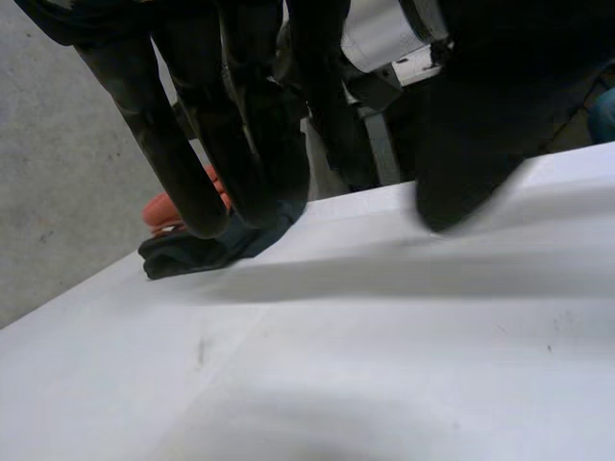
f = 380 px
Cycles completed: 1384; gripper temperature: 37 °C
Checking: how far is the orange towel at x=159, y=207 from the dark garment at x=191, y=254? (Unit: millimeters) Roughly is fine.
118 millimetres
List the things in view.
Black gripper fingers, a white surface, a dark cloth-like item, something orange-red behind it, a rough grey surface and some blurry equipment in the background.
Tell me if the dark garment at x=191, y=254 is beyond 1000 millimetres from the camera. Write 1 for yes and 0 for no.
0
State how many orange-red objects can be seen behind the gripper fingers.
There is one orange-red object.
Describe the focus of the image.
Soft and blurry, especially up close.
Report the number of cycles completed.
1384 cycles have been completed.
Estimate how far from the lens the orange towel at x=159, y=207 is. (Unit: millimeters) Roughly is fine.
595 millimetres
